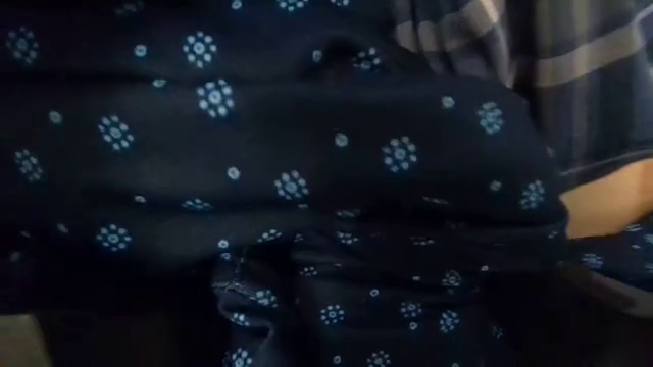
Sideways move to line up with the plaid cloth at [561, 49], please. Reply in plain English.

Measured sideways from the fingers, the position of the plaid cloth at [561, 49] is 46 millimetres to the right.

